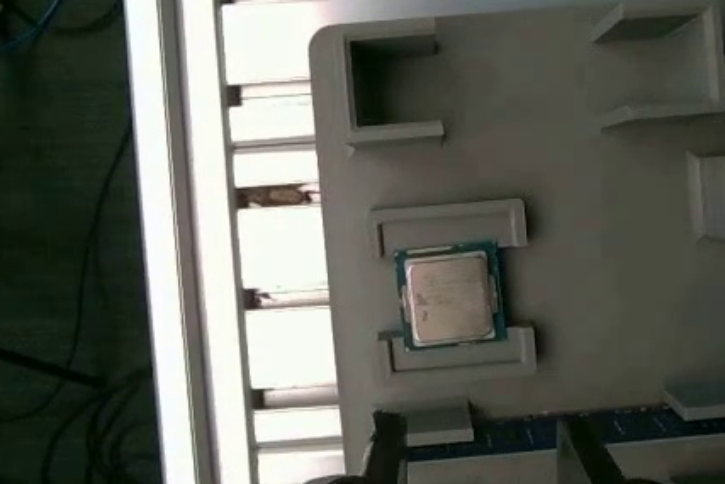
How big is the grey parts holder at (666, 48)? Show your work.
Physical size: about 3.8 cm
Edges: (652, 5), (664, 117)
Apparent size = sqrt((664 - 652)^2 + (117 - 5)^2) = 113 px
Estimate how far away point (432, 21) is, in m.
0.219
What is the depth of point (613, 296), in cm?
25.9
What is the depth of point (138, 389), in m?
1.109
